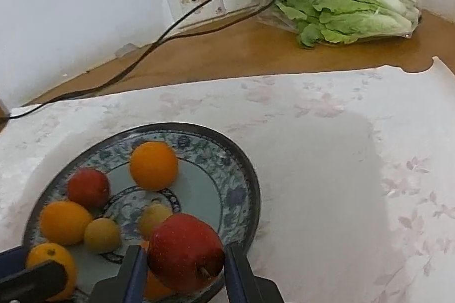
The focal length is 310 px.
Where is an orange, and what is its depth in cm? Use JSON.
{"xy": [152, 162], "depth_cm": 21.0}
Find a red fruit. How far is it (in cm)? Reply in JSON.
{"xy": [185, 250], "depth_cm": 11.3}
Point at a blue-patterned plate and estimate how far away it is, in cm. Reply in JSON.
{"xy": [216, 187], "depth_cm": 21.1}
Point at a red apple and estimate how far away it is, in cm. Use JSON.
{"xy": [88, 185], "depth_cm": 21.5}
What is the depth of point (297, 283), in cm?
15.5
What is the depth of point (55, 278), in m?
0.144
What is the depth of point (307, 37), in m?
0.337
